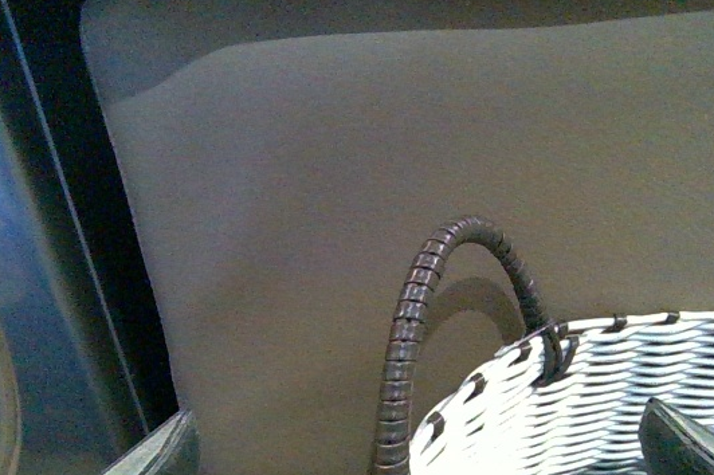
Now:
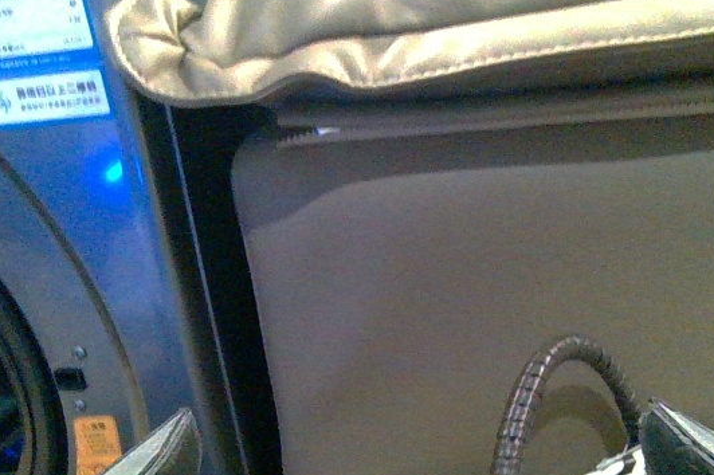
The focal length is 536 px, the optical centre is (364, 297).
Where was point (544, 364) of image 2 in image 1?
[436, 234]
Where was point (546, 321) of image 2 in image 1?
[443, 206]
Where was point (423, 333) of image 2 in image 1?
[314, 222]
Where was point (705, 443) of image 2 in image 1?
on the gripper
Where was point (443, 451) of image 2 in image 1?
[339, 350]
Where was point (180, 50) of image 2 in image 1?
out of view
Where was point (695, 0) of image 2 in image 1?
out of view
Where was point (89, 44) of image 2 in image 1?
out of view
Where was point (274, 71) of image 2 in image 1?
out of view
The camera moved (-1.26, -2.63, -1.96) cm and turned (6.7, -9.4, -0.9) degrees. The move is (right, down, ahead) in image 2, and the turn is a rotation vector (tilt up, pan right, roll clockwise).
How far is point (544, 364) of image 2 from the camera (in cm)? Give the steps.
Same point in image 1: (436, 234)
Lens distortion: small
Corrected for the turn = (436, 234) rotated by (-6.7, 9.4, 0.9) degrees = (528, 298)
Disparity in y = 298 - 364 = -66 px
Pixels from centre = 298 - 297 = 1 px
Depth = (focal length * move down - pixels from centre * move ahead) / disparity = (536 * (-2.63) - 1 * (-1.96)) / (-66) = (-1409.68 - (-1.96)) / (-66) = -1407.72 / (-66) = 21.3 cm
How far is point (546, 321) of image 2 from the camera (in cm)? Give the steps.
Same point in image 1: (443, 206)
Lens distortion: small
Corrected for the turn = (443, 206) rotated by (-6.7, 9.4, 0.9) degrees = (535, 269)
Disparity in y = 269 - 321 = -52 px
Pixels from centre = 269 - 297 = -28 px
Depth = (focal length * move down - pixels from centre * move ahead) / disparity = (536 * (-2.63) - (-28) * (-1.96)) / (-52) = (-1409.68 - 54.88) / (-52) = -1464.56 / (-52) = 28.2 cm
